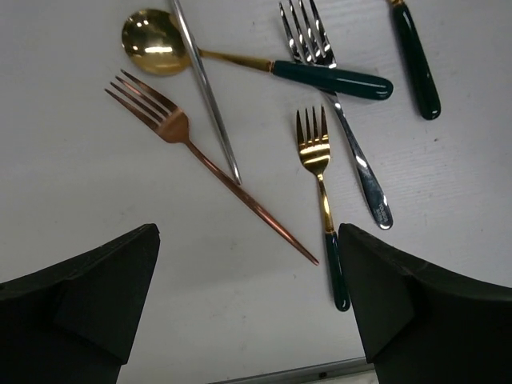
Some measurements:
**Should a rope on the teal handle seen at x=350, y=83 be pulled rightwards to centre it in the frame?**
no

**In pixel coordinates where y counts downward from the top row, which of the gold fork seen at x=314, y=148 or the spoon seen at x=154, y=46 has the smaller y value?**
the spoon

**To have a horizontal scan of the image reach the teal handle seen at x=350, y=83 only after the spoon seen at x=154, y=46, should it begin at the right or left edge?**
left

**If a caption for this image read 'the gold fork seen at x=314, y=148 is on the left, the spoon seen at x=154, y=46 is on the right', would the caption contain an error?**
yes

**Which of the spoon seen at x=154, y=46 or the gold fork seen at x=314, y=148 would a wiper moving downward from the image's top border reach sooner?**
the spoon

